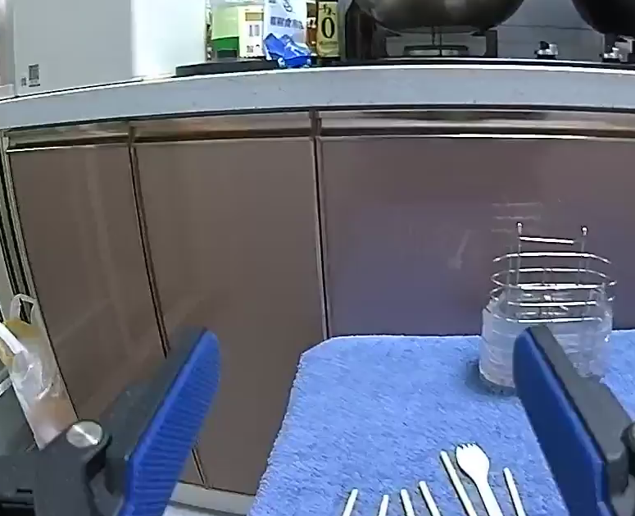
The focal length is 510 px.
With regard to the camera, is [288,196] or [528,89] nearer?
[528,89]

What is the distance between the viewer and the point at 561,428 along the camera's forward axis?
84mm

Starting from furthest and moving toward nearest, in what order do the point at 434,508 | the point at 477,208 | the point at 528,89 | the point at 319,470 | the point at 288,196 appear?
the point at 288,196 > the point at 477,208 > the point at 528,89 > the point at 319,470 > the point at 434,508

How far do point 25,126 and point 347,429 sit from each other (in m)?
0.619

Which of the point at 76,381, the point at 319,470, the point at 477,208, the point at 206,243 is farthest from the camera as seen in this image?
the point at 76,381

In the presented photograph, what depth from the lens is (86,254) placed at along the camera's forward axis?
0.721m

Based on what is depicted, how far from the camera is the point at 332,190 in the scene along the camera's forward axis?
602 millimetres

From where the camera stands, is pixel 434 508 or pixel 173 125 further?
pixel 173 125

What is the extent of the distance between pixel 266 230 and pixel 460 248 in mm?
244

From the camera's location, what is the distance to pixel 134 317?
2.440 ft

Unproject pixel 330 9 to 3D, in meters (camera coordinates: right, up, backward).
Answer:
(0.020, 0.513, -0.956)

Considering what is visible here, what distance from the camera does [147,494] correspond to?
79 millimetres

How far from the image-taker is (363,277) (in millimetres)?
638

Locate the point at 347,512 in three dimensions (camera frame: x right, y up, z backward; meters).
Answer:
(0.021, -0.217, -0.389)

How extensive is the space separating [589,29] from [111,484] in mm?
1195

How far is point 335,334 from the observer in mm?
679

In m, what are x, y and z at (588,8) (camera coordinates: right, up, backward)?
(0.470, 0.427, -0.704)

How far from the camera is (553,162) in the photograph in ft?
1.743

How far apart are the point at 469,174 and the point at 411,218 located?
0.087 metres

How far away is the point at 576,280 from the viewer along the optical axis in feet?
1.908

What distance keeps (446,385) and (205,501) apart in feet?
1.983

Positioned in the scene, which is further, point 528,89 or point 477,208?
point 477,208

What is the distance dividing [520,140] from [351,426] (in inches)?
14.42
